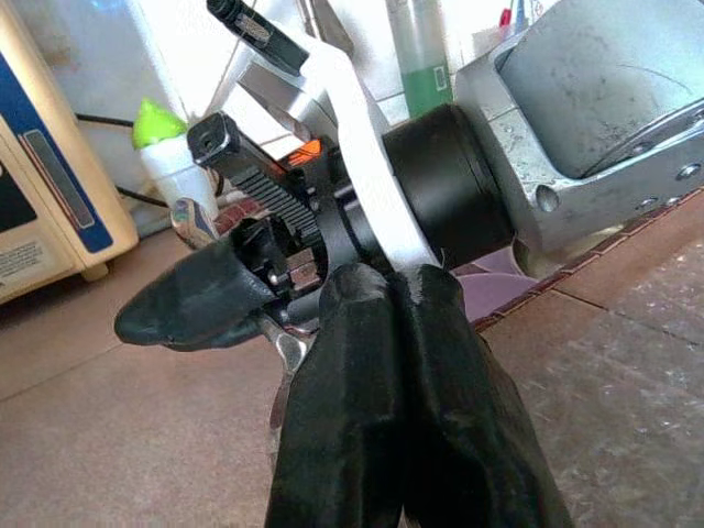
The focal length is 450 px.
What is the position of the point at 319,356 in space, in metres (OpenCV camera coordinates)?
(-0.006, 0.014, 0.069)

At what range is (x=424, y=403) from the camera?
6.1 cm

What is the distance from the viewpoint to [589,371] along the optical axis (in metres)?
0.149

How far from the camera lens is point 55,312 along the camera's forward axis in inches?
12.54

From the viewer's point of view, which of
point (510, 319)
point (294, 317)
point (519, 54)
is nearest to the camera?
point (519, 54)

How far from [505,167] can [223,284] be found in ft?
0.305

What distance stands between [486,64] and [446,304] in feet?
0.242

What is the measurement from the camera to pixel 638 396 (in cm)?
13.6

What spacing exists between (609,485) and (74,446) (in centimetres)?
19.8

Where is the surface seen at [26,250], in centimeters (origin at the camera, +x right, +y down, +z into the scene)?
(-22.4, -1.0, 30.0)

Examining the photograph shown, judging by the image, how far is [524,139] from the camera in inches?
4.18

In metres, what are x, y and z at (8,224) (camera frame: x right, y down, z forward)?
(-0.231, -0.027, 0.292)

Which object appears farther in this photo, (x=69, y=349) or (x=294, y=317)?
(x=69, y=349)

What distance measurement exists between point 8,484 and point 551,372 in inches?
8.36

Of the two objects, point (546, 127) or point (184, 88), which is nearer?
point (546, 127)

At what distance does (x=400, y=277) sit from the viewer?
3.83 inches

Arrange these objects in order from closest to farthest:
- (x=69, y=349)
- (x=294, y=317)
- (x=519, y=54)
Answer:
(x=519, y=54) → (x=294, y=317) → (x=69, y=349)

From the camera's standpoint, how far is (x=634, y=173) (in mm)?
101

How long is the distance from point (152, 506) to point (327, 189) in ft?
0.396

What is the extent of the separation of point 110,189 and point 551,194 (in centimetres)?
32.4

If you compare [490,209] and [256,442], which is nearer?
[490,209]

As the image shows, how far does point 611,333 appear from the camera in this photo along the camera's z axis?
6.34 inches

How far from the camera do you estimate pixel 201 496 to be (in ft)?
0.477
